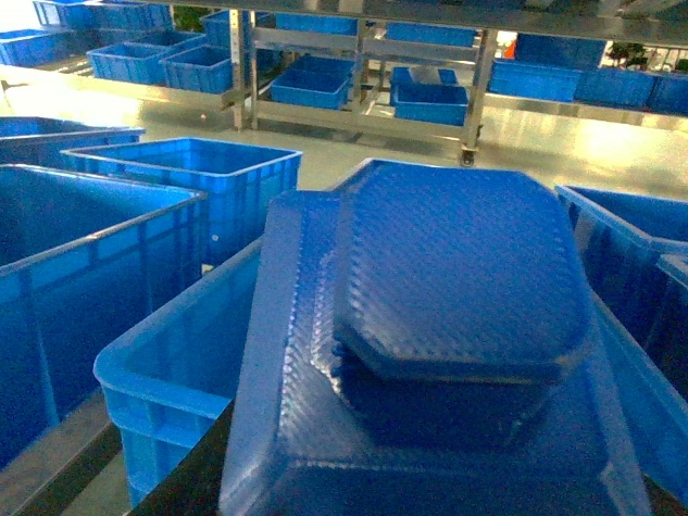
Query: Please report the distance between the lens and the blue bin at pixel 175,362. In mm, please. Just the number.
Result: 287
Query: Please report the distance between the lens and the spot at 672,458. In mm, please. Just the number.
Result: 231
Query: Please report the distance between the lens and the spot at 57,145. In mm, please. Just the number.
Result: 948
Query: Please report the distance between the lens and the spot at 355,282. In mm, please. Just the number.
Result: 61
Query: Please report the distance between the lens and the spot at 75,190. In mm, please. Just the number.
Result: 635
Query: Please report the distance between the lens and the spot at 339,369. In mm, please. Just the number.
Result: 64
